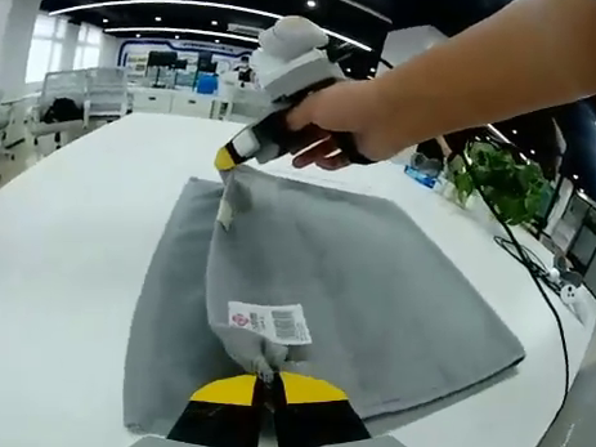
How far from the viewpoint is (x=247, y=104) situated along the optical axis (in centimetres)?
268.1

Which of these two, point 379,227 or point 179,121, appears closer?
point 379,227

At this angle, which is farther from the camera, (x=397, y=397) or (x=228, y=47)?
(x=228, y=47)

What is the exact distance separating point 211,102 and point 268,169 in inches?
95.96

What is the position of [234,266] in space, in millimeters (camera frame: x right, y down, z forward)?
(-49, 33, 207)

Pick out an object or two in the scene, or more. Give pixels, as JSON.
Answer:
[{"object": "barcode label", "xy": [270, 320]}]

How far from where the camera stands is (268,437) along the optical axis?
0.102 m

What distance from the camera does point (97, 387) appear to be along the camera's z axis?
9.3cm

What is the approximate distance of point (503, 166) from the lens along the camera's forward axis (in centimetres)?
70.2

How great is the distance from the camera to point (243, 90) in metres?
2.650

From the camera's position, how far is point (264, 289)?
0.195 meters

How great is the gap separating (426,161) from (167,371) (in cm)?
117.5

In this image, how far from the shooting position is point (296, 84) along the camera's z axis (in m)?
0.228

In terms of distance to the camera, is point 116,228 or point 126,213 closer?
point 116,228

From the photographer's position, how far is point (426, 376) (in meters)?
0.165

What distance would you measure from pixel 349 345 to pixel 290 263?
91mm

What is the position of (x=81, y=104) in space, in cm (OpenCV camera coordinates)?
(-189.4, -114.7, 171.7)

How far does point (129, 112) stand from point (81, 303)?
2.932 meters
